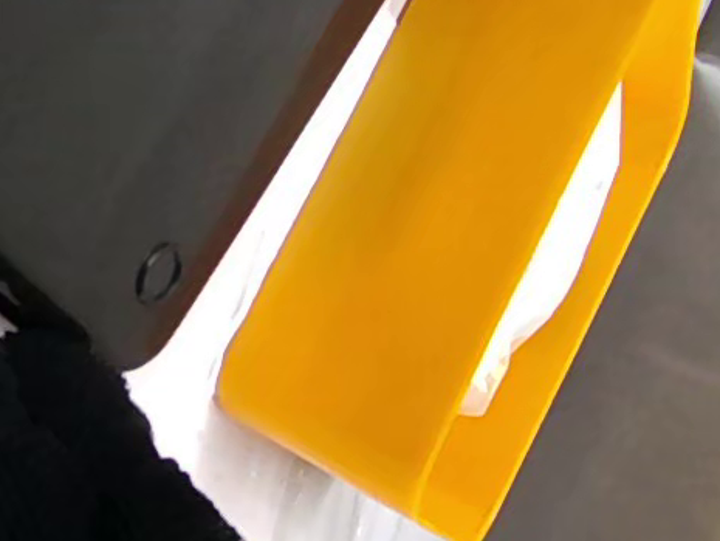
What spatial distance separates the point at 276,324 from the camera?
0.220 meters

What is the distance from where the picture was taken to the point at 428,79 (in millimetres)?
231

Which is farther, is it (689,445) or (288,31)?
(689,445)

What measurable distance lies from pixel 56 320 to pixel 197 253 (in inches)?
1.53

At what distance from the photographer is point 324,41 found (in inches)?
7.22

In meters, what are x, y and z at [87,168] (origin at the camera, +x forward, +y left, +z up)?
(0.131, 0.044, 0.017)

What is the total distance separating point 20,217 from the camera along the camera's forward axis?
0.121 meters

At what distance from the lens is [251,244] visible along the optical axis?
8.47 inches

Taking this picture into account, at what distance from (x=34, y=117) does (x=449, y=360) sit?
116 mm

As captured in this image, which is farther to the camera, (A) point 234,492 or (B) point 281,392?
(A) point 234,492

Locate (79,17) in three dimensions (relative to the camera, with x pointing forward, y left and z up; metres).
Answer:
(0.120, 0.041, 0.037)

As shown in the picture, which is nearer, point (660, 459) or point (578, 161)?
point (578, 161)

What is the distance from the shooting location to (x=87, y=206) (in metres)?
0.134

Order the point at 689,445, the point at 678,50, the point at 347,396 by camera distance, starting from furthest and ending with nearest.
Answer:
the point at 689,445 → the point at 678,50 → the point at 347,396

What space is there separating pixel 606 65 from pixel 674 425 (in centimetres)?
39.5

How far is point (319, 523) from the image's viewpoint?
0.337m

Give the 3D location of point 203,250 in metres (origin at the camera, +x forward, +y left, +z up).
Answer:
(0.169, 0.032, 0.004)

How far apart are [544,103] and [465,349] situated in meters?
0.062

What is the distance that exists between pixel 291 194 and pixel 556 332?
121mm

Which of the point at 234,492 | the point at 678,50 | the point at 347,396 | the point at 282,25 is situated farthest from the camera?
the point at 678,50

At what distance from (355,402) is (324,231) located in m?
0.045

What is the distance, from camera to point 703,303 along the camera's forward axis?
58.5 cm

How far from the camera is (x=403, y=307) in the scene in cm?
21.1
